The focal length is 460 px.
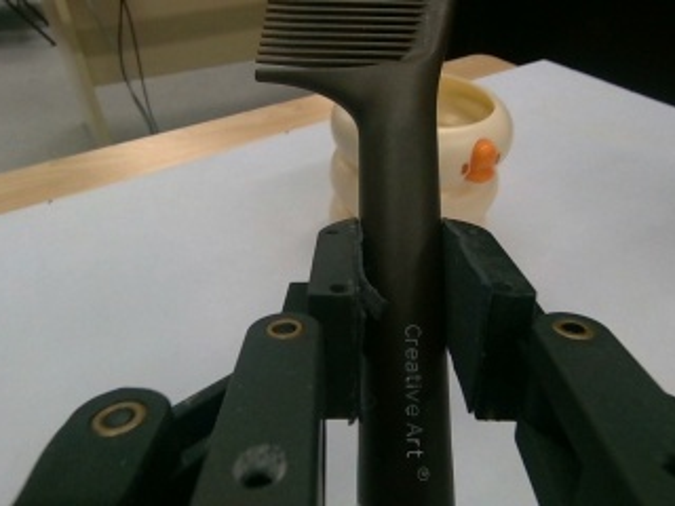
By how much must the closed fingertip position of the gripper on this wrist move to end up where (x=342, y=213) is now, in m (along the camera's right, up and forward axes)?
(-0.010, 0.027, 0.176)

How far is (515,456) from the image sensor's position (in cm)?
20.4

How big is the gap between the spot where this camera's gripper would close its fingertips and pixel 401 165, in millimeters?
27

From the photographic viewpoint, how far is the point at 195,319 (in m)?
0.262

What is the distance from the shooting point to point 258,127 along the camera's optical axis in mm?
476

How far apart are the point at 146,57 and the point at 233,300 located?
134.1 cm

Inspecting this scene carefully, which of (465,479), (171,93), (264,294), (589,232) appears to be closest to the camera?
(465,479)

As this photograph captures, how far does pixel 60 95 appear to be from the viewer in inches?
83.59

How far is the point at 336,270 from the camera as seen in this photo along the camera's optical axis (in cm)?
8.0

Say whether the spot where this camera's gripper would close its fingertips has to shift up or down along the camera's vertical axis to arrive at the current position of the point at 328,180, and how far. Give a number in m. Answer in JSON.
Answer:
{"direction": "up", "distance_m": 0.061}

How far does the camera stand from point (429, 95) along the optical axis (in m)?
0.101

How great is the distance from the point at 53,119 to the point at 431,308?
2.297 m

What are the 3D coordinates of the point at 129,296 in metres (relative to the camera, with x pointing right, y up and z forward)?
(-0.122, -0.026, 0.274)

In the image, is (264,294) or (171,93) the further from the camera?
(171,93)

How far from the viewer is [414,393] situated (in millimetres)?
88

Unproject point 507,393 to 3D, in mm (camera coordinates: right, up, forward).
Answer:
(30, -25, 79)

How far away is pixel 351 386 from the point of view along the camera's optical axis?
0.077 m

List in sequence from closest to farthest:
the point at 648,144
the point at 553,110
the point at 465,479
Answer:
the point at 465,479 → the point at 648,144 → the point at 553,110

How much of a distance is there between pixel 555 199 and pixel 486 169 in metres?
0.165

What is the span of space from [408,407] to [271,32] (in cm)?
8.8

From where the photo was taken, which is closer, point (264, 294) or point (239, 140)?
point (264, 294)

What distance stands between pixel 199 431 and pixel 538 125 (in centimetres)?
47.6

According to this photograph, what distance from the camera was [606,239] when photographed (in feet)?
1.064

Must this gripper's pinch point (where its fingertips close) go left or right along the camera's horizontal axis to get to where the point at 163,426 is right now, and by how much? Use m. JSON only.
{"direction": "left", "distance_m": 0.037}

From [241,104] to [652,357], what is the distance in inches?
75.27

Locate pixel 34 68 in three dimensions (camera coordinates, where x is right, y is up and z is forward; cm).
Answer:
(-152.0, 92.9, 234.7)
